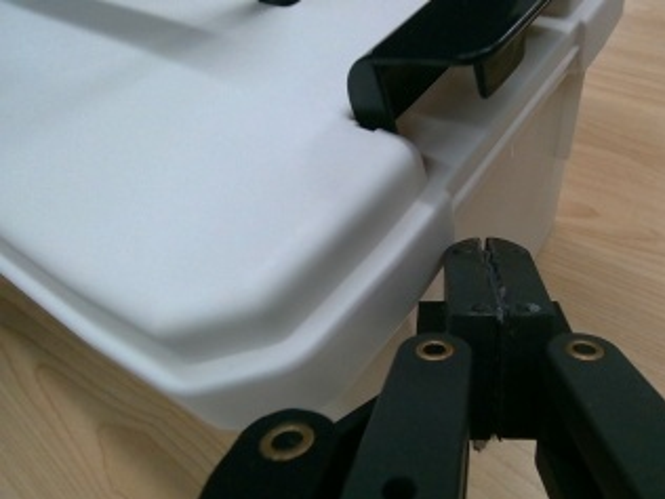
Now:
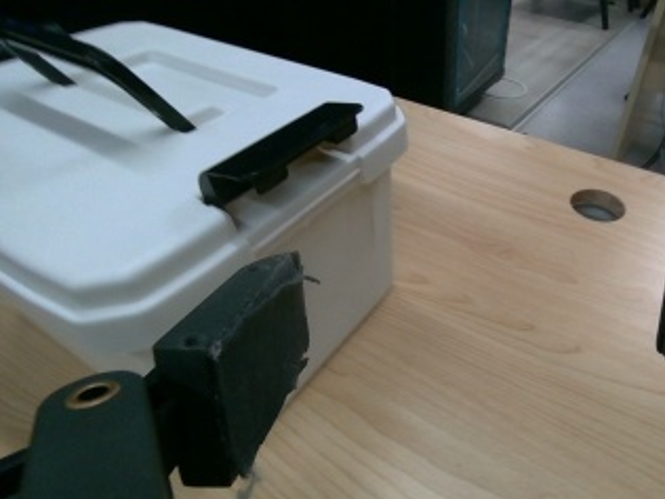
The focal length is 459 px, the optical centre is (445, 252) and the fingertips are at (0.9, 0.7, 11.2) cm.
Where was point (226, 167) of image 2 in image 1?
[413, 43]
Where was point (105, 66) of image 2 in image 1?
out of view
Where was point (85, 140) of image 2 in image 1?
[129, 34]
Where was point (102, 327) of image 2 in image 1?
[228, 396]
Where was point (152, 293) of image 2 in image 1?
[306, 323]
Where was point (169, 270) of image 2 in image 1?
[332, 272]
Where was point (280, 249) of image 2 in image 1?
[477, 199]
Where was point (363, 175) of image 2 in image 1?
[580, 57]
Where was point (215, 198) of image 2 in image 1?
[383, 115]
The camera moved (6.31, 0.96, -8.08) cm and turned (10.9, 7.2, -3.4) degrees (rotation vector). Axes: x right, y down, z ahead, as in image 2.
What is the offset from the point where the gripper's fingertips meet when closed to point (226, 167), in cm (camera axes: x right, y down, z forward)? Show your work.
Match in image 1: (413, 43)
Lens distortion: small
Corrected for the turn = (413, 43) rotated by (-10.9, -7.2, 3.4) degrees = (368, 136)
Shift in x = 368 - 226 = 142 px
Pixels from centre = 368 - 445 = -77 px
Depth = (focal length * move right - pixels from centre * move ahead) / shift = (459 * 6.31 - (-77) * (-8.08)) / 142 = (2896.29 - 622.16) / 142 = 2274.13 / 142 = 16.0 cm
Right of the camera = (x - centre x) * depth / focal length = (226 - 445) * 16.0 / 459 = -7.6 cm
Down from the camera = (y - centre y) * depth / focal length = (167 - 252) * 16.0 / 459 = -3.0 cm
From the fingertips = (right, down, depth) - fingertips = (-7.6, -3.0, 16.0) - (0.9, 0.7, 11.2) = (-8.5, -3.7, 4.8) cm
Between the fingers? no
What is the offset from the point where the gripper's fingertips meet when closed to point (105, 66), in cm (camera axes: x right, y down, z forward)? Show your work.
Match in image 1: out of view, so can't triangulate
Estimated depth: about 18.0 cm
Right of the camera: about -13.5 cm
Down from the camera: about -7.3 cm
From the fingertips = (right, down, depth) - fingertips = (-13.5, -7.3, 18.0) - (0.9, 0.7, 11.2) = (-14.4, -8.0, 6.8) cm
Between the fingers? no
